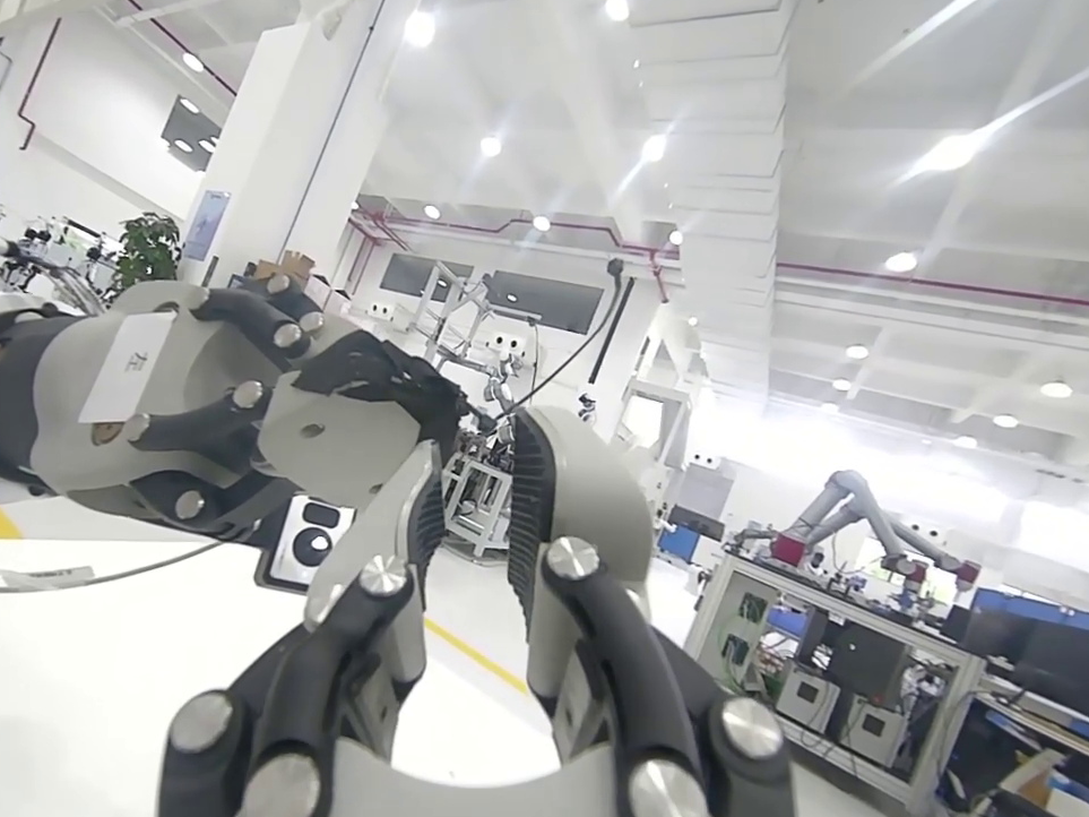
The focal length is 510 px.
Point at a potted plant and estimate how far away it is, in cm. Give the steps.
Pixel: (150, 238)
Endpoints: (120, 252), (176, 262)
Apparent size = √((176 - 120)² + (262 - 252)²) = 57 px
Actual size ≈ 57.3 cm
Depth = focal length × actual size / apparent size = 510 × 57.3 / 57 = 512.7 cm
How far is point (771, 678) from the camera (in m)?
2.949
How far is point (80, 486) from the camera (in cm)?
14.6
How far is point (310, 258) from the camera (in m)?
5.517
